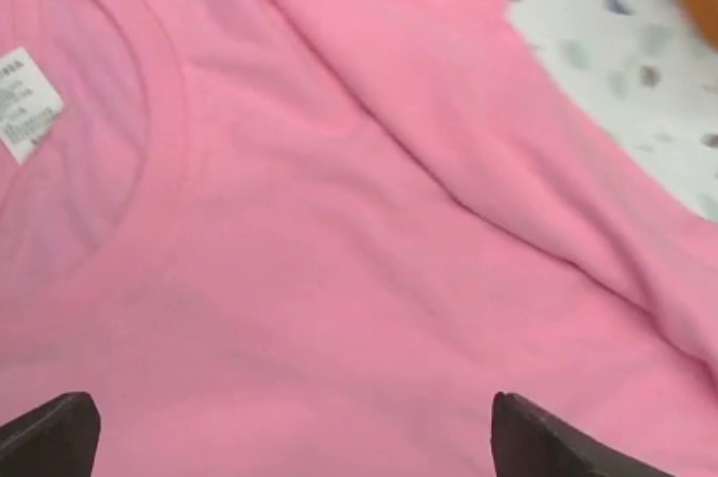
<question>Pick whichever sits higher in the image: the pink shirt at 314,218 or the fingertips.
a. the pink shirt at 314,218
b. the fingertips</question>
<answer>a</answer>
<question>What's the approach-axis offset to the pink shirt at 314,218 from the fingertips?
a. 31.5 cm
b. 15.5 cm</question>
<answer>b</answer>
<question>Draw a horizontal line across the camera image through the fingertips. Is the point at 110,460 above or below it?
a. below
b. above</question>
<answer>a</answer>
